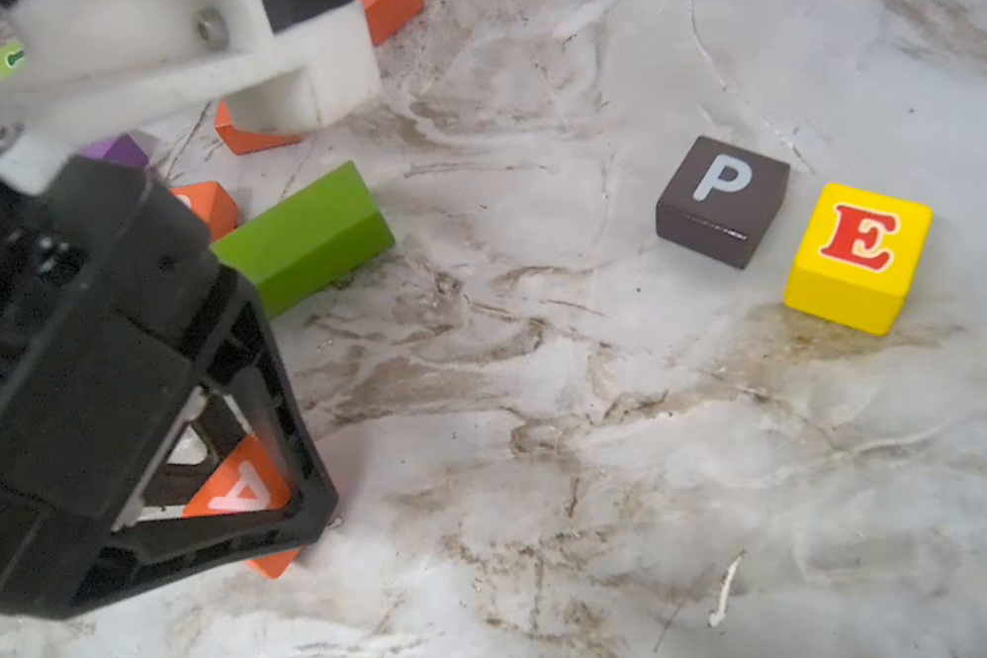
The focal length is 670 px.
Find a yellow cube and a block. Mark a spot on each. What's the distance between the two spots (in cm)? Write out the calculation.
Yellow cube: at (857, 258), depth ≈ 17.5 cm
Block: at (719, 201), depth ≈ 19.7 cm
Difference in the image plane ≈ 3.6 cm
Depth difference = 19.7 - 17.5 = 2.2 cm
Total distance = √(difference in the image plane² + depth difference²) = √(3.6² + 2.2²) = 4.2 cm
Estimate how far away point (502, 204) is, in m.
0.234
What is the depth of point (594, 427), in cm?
19.2
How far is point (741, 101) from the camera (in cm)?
23.1
